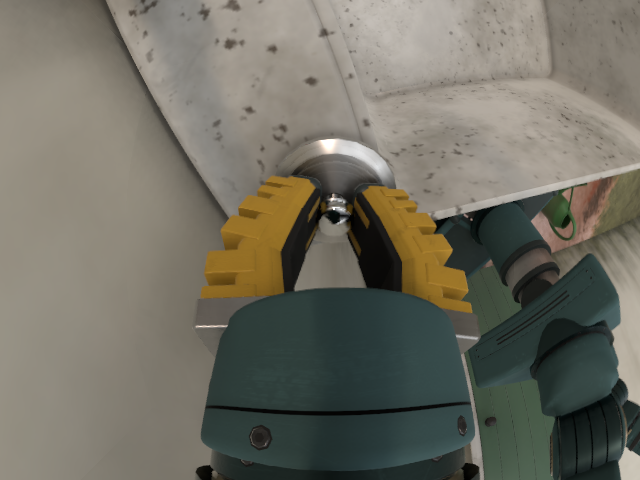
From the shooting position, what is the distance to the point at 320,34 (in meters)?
0.093

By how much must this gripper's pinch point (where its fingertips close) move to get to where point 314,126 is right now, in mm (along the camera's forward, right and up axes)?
(11, -10, 53)

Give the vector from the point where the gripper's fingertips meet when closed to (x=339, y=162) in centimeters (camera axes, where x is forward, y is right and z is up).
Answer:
(-0.3, 0.2, 2.7)

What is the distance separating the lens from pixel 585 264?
0.220m

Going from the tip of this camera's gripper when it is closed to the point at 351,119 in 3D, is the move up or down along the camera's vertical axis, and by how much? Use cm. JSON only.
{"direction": "up", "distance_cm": 5.7}

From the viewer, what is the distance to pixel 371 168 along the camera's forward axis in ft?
0.380

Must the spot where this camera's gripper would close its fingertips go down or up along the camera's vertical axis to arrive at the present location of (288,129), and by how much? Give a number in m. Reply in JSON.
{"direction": "up", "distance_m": 0.052}

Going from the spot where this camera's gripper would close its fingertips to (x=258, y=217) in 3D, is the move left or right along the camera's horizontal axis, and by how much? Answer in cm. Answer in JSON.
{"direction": "left", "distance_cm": 2.9}

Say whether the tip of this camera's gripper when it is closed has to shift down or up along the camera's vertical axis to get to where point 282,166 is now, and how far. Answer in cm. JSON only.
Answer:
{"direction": "up", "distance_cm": 2.7}

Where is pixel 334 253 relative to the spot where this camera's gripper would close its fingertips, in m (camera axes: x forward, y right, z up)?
(0.410, 0.024, -0.039)

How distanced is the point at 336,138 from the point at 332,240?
64 mm

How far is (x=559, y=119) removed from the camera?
184 mm

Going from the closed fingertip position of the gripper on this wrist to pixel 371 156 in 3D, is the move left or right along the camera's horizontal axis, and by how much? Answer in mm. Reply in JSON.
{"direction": "right", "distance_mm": 18}

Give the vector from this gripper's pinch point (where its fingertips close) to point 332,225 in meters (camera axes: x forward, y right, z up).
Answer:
(-0.002, -0.001, -0.003)

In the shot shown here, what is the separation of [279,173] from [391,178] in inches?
2.26

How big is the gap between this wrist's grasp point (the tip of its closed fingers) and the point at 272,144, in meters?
0.061

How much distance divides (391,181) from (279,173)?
2.27 inches

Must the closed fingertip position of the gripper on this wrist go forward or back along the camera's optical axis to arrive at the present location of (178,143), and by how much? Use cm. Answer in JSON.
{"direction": "forward", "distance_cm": 2.2}

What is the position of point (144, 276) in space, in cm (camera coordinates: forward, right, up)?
(10.0, -8.6, -1.8)

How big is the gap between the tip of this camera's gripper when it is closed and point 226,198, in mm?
88
